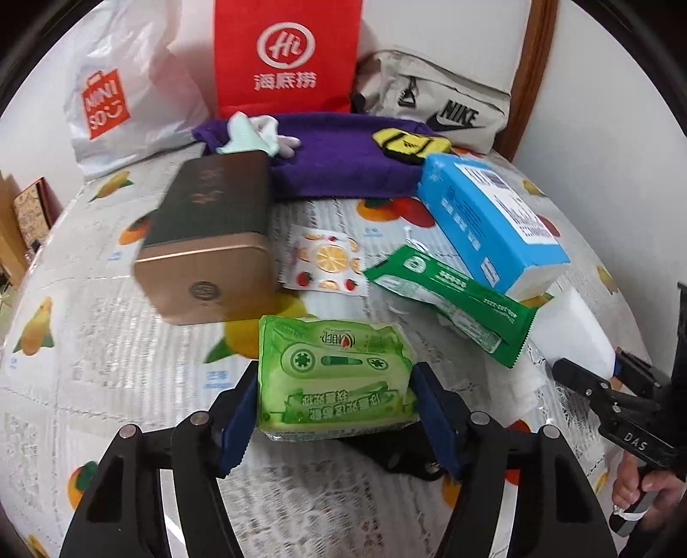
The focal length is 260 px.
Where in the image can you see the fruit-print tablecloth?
[107, 351]

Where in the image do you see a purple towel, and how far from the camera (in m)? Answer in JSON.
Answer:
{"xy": [343, 167], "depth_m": 0.225}

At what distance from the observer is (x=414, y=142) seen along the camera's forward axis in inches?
12.77

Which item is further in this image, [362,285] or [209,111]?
[209,111]

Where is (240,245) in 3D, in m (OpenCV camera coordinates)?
(-0.047, -0.025, 0.118)

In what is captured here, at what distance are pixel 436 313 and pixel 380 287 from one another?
4.6cm

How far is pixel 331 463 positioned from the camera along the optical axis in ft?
0.39

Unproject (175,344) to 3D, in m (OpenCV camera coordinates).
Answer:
(-0.105, 0.030, 0.144)

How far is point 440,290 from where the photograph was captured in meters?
0.17

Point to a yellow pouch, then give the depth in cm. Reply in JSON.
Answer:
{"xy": [409, 143], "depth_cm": 32.4}

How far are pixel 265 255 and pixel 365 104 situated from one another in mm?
432

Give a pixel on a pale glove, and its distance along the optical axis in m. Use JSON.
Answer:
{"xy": [253, 137], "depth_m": 0.242}

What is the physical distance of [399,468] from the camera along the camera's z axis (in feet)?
0.39

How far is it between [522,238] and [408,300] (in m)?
0.10

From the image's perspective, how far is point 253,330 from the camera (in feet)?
0.52

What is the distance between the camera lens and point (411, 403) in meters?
0.10

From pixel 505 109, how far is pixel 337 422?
0.67 metres

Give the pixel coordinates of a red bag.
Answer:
(286, 55)

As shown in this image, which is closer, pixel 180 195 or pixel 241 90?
pixel 180 195

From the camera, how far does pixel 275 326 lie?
109 millimetres

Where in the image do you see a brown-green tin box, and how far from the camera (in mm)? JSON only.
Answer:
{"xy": [210, 240], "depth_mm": 117}

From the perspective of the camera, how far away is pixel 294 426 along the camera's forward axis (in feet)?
0.29

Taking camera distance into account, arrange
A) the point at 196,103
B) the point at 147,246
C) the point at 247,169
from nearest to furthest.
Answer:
1. the point at 147,246
2. the point at 247,169
3. the point at 196,103
